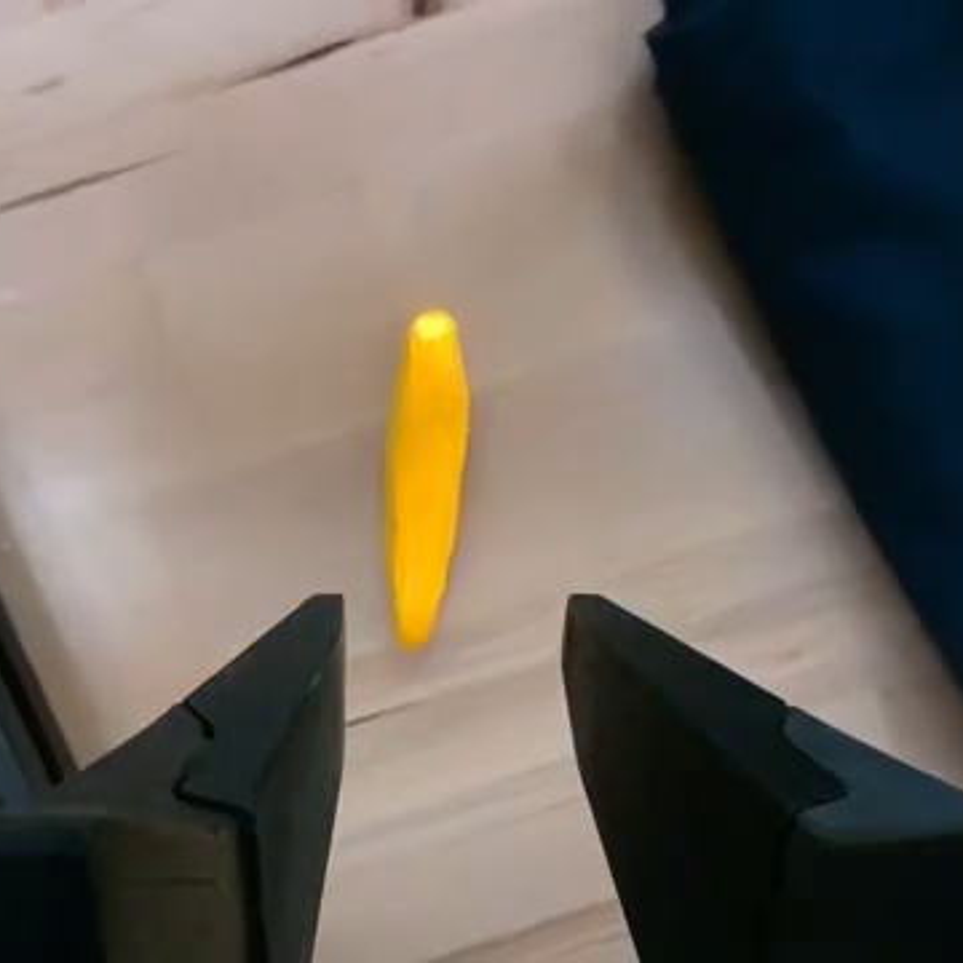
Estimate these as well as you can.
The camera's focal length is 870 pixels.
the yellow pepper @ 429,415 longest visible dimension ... 6.8 cm.
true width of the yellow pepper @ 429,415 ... 1.5 cm.
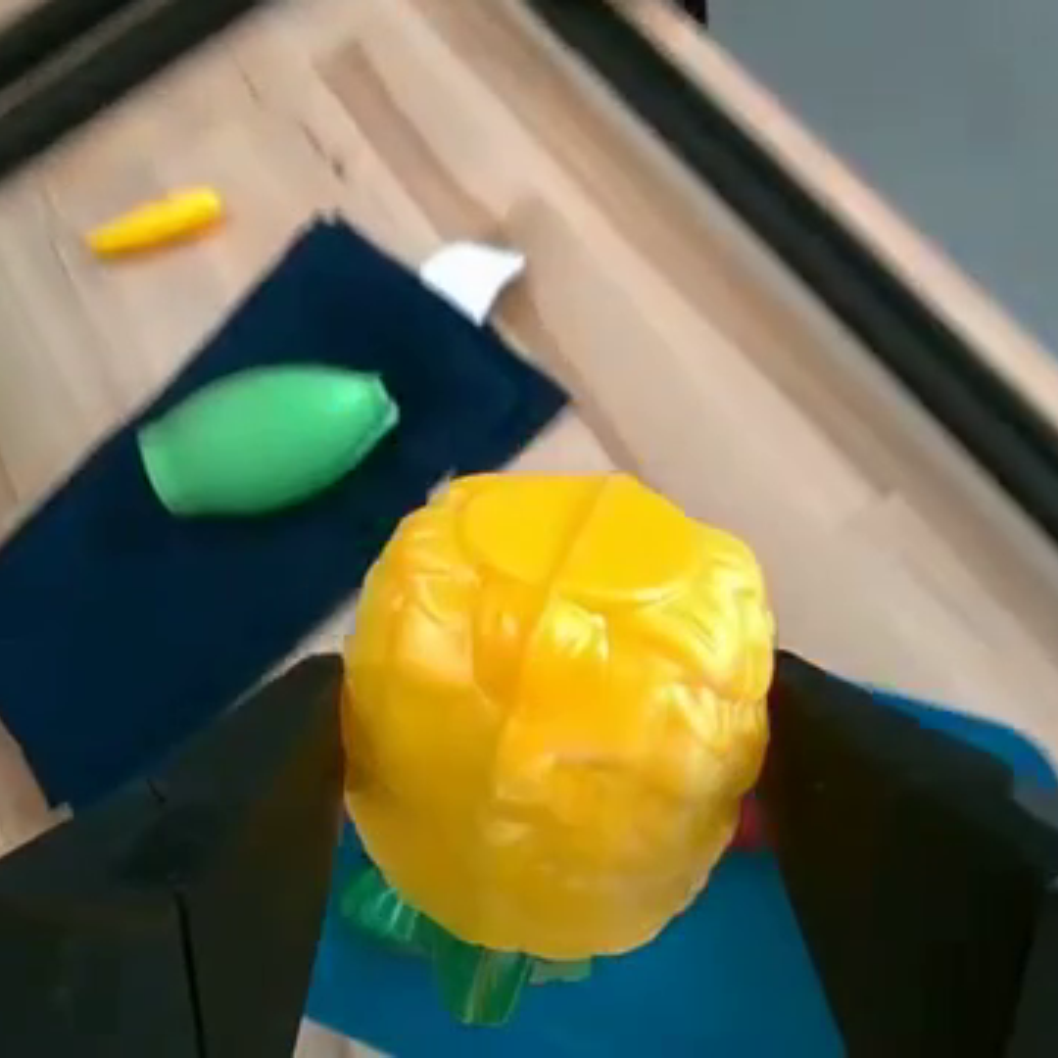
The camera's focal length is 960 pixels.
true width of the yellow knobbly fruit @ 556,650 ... 4.1 cm.
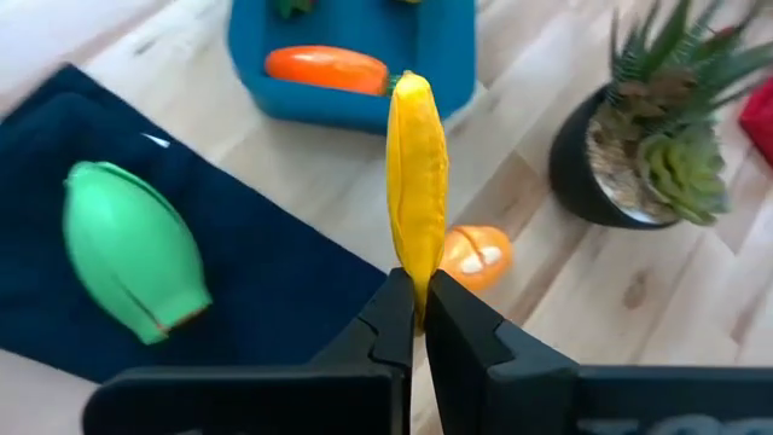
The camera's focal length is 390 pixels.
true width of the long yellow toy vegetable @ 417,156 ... 1.4 cm.
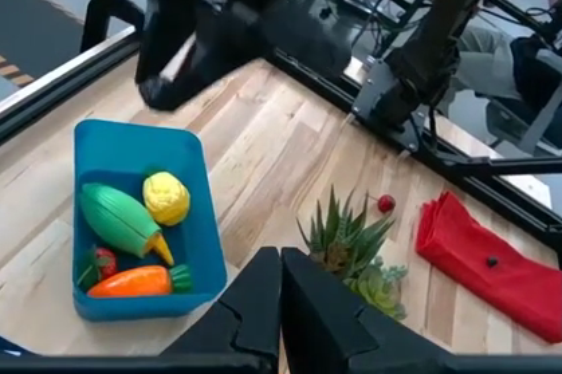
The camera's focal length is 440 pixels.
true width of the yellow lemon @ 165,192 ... 4.5 cm.
